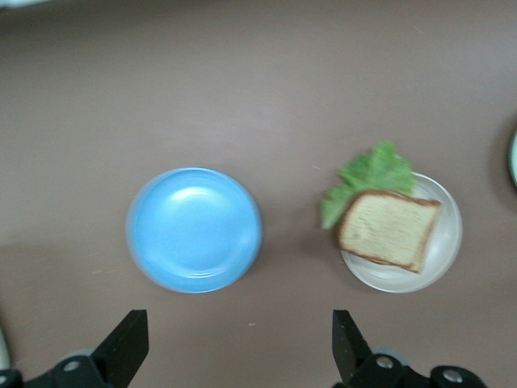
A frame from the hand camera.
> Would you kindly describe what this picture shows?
A robot's black gripper fingers are above a greyish-brown surface holding an empty blue plate and a white plate with bread and a green leaf.
> Tell me how much farther the gripper must advance to line up with the top slice at (390, 228). Report lengths in centimeters.
Approx. 31 cm.
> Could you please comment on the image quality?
Slightly soft, with muted lighting
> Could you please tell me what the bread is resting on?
The bread is resting on a white plate, with a green leaf beside it.
